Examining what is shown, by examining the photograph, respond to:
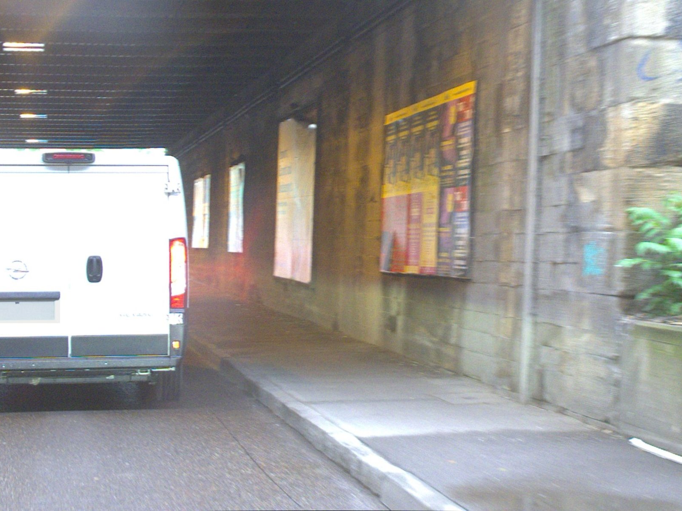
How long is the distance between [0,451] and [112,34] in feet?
39.2

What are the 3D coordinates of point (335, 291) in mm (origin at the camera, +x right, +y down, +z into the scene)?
(-79, 497, 20307)

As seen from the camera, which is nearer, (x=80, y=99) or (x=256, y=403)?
(x=256, y=403)

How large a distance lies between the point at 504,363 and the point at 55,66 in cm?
1567

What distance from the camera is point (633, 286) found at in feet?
32.3

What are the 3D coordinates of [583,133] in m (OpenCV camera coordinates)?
(1.78, -0.90, 10.78)

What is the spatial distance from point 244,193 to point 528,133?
766 inches

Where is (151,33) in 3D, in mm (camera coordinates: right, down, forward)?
(-2872, -3347, 22064)

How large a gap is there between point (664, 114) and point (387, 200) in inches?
305

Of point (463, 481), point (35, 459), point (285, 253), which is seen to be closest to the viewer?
point (463, 481)

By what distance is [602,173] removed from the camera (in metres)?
10.5

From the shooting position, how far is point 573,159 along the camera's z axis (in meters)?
11.1

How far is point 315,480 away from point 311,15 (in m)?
12.6

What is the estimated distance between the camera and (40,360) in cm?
1186

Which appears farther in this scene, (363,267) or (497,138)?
(363,267)

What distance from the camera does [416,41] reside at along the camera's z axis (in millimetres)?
16107

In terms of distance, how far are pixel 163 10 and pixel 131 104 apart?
533 inches

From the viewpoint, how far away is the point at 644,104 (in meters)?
9.80

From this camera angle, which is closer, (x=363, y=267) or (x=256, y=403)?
(x=256, y=403)

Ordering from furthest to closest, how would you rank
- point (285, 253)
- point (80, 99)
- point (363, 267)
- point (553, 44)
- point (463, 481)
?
point (80, 99) → point (285, 253) → point (363, 267) → point (553, 44) → point (463, 481)

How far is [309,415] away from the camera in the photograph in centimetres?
1169

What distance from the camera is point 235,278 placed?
1276 inches

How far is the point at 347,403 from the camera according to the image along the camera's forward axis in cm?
1238
